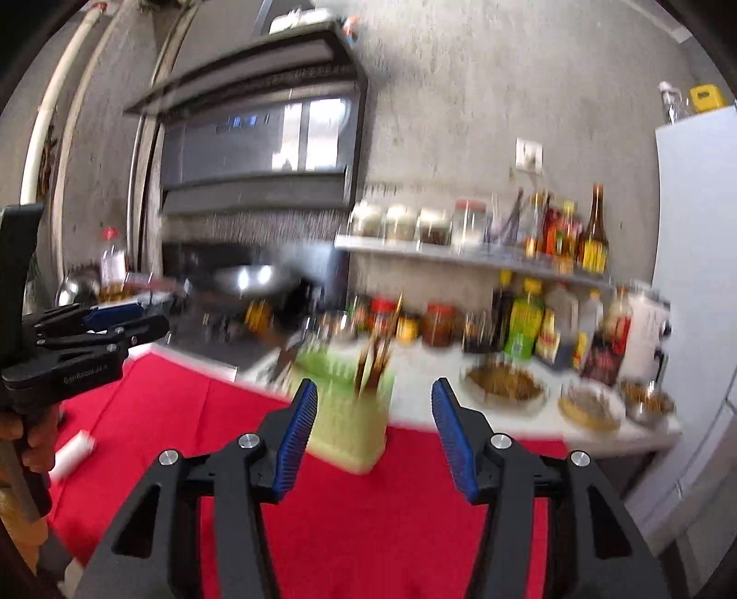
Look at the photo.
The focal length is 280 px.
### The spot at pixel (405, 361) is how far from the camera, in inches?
28.9

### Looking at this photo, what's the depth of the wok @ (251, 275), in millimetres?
899

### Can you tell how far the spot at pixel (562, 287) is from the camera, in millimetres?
698

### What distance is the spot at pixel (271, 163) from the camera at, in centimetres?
78.0

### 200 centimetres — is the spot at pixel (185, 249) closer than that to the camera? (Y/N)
Y

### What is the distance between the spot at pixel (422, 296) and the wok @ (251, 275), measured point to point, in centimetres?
57.0

